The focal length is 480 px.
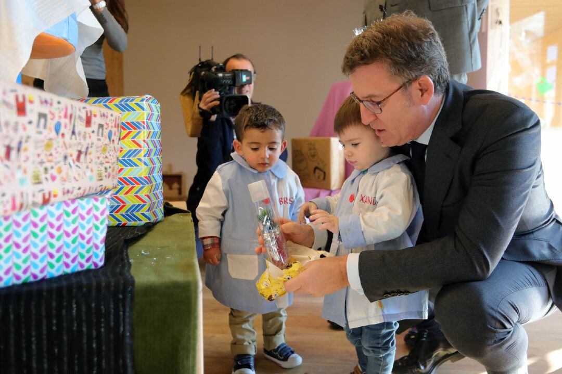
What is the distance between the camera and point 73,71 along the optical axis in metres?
1.08

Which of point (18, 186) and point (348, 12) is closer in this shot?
point (18, 186)

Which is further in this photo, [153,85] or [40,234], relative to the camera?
[153,85]

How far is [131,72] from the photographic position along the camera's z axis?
164 inches

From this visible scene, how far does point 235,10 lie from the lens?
420 centimetres

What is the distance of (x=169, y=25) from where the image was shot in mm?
4156

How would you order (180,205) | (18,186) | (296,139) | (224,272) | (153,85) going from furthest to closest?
(153,85) → (296,139) → (180,205) → (224,272) → (18,186)

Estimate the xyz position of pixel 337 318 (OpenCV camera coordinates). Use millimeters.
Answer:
(141, 328, 1208)

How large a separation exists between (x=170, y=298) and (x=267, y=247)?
43 centimetres

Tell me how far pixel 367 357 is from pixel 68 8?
3.61 feet

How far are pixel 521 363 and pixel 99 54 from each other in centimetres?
172

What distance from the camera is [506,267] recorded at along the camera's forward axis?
1028 mm

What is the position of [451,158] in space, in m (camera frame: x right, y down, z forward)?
(0.35, -0.06, 1.00)

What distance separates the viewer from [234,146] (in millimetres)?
1544

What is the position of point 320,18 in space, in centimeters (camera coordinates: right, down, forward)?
(35, -148, 423)

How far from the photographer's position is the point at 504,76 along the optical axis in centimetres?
259

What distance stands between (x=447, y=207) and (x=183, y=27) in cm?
364

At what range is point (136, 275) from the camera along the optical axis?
0.66 m

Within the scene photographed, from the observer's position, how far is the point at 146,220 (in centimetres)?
115

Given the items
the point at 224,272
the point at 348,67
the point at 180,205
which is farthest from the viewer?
the point at 180,205

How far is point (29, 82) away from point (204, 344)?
291 centimetres

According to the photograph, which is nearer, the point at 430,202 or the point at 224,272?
the point at 430,202

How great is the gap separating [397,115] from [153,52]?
3.57 meters
